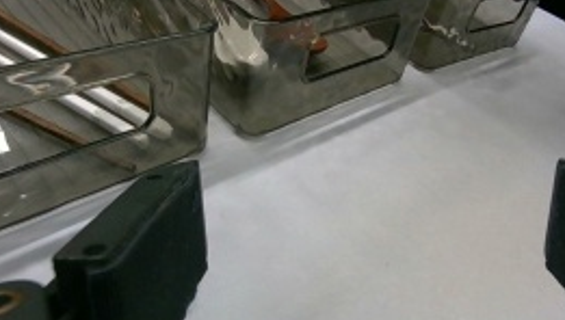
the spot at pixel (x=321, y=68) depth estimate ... 0.349 metres
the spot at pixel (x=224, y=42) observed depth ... 0.255 metres
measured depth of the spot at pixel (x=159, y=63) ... 0.208 metres
